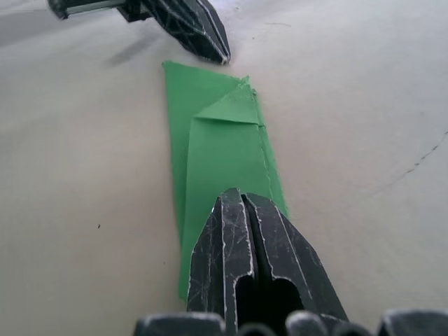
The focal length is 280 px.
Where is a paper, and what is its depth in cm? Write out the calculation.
Pixel: (221, 150)
Edges: (173, 180), (277, 173)
Size in pixels = √((277 - 173)² + (180 - 173)²) = 104 px
True size ≈ 4.6 cm
Depth = focal length × true size / size in pixels = 280 × 4.6 / 104 = 12.4 cm
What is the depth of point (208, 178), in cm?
12.1
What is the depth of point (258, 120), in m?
0.14
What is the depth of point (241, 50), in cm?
17.1
